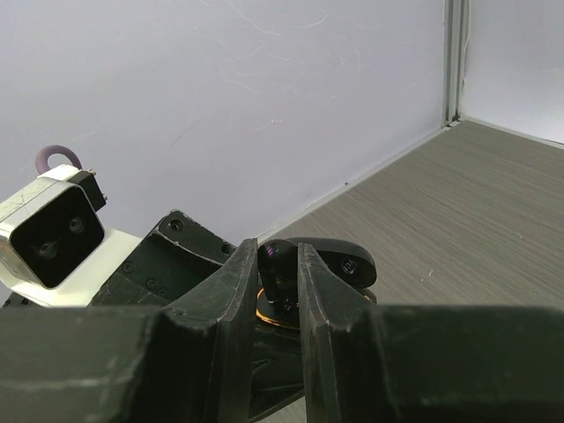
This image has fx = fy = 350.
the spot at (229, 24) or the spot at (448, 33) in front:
spot at (229, 24)
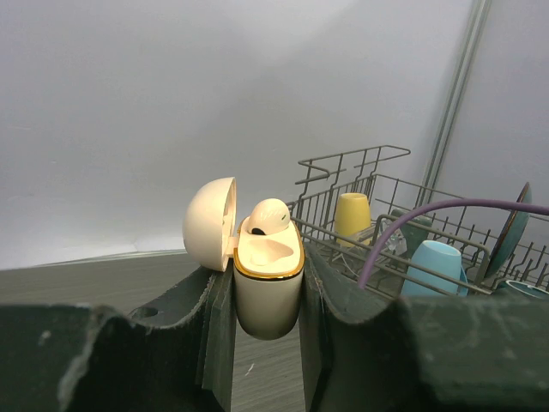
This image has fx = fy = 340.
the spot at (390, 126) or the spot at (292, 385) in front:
spot at (292, 385)
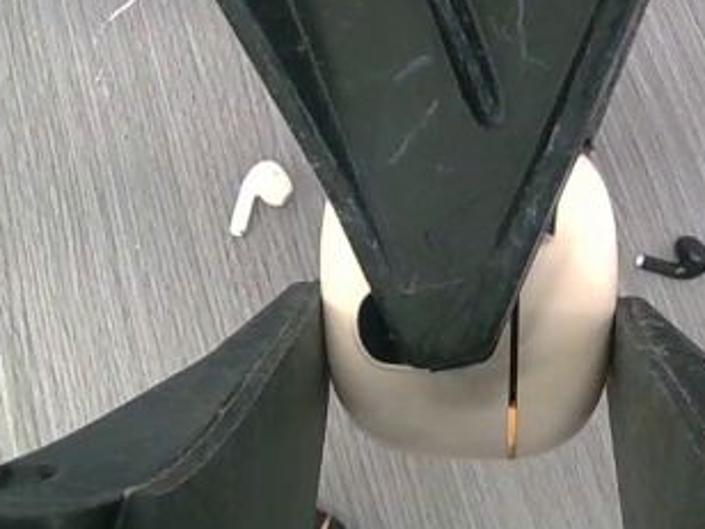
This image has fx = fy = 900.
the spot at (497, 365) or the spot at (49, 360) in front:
spot at (497, 365)
